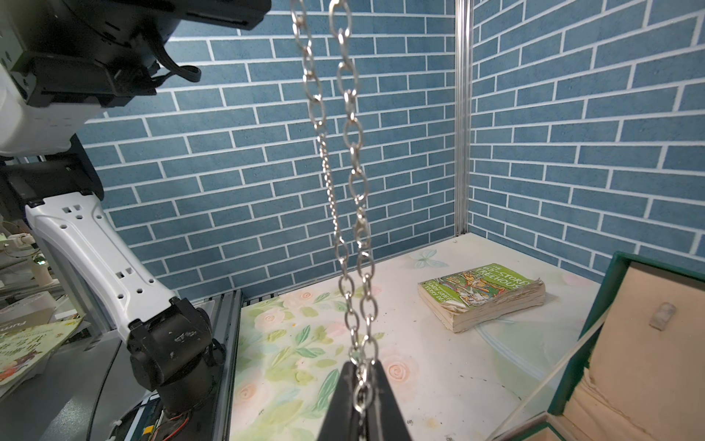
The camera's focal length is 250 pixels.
Question: What's the distance from my viewpoint to the spot at (604,417), in cm? Return JSON.
Answer: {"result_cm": 22.3}

Question: The spot at (89,208) and the spot at (151,251): which of them is farther from the lens? Return JSON.
Answer: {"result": "spot at (151,251)"}

Question: Which of the spot at (149,277) and the spot at (390,24) is at the front, depth-wise? Return JSON.
Answer: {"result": "spot at (149,277)"}

